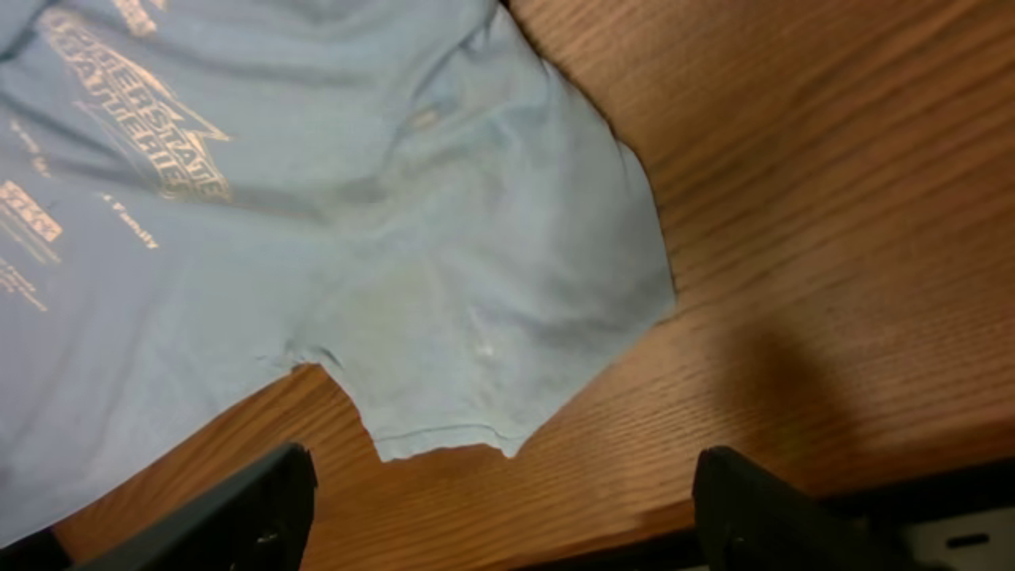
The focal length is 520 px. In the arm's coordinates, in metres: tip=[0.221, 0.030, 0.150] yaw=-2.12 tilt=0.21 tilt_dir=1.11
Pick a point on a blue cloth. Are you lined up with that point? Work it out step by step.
Blue cloth: pixel (319, 183)
Going straight down, the gripper lands at: (578, 212)
Error right in the image ≈ -0.131 m
Error up in the image ≈ 0.007 m
Image right, in the arm's axes = (cos(yaw), sin(yaw)) = (cos(-2.12), sin(-2.12)) = (-0.522, -0.853)
Image up, in the arm's axes = (-sin(yaw), cos(yaw)) = (0.853, -0.522)
Move = error right × image right + error up × image up = -0.131 × (-0.522, -0.853) + 0.007 × (0.853, -0.522) = (0.074, 0.108) m
New position = tip + move = (0.221, 0.030) + (0.074, 0.108) = (0.295, 0.138) m
Length of the move = √(0.074² + 0.108²) = 0.131 m
Lined up (within 0.02 m)? 0.131 ≥ 0.02, so no
